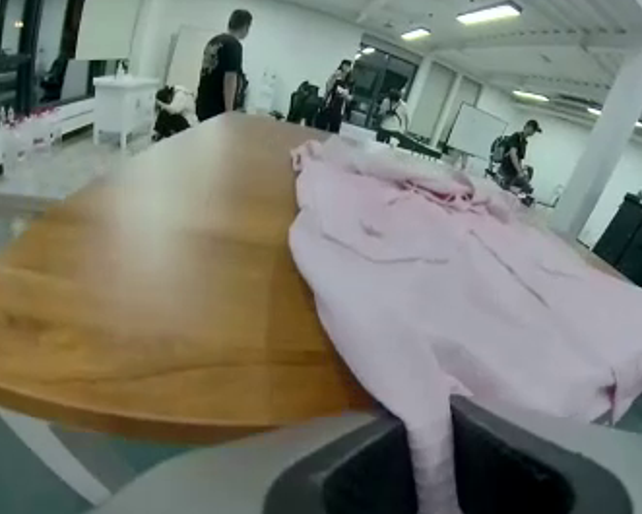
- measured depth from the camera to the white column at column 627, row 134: 1.35 m
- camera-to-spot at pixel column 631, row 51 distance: 1.14 m
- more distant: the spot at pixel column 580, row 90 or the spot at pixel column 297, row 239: the spot at pixel column 580, row 90
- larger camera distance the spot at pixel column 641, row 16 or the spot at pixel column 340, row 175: the spot at pixel column 641, row 16
